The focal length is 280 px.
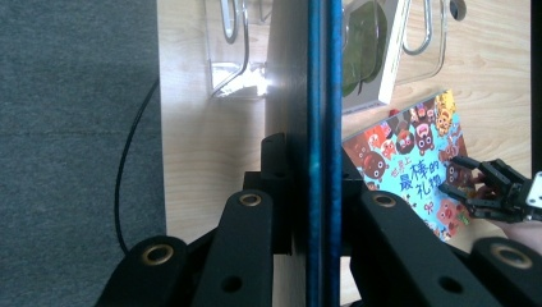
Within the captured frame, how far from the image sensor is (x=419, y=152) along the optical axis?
0.474m

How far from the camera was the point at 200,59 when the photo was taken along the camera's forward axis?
0.350m

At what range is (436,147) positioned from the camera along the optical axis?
490mm

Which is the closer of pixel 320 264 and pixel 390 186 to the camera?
pixel 320 264

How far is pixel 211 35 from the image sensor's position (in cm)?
35.5

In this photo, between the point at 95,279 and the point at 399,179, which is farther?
the point at 95,279

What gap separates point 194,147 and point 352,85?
0.692 feet

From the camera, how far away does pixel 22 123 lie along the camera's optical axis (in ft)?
2.616

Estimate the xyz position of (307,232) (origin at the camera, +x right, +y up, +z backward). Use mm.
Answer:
(9, -20, -71)

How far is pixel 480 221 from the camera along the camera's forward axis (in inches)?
22.59

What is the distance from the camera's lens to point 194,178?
0.350m

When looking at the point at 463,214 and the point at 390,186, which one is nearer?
the point at 390,186

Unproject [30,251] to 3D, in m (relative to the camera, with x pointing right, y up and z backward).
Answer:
(-0.709, -0.288, -0.811)

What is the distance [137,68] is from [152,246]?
99.4 centimetres

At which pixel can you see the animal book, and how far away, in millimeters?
(414, 166), 470 millimeters

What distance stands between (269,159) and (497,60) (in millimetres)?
722

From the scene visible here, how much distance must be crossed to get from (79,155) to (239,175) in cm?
73.0

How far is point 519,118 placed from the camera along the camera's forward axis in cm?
62.4
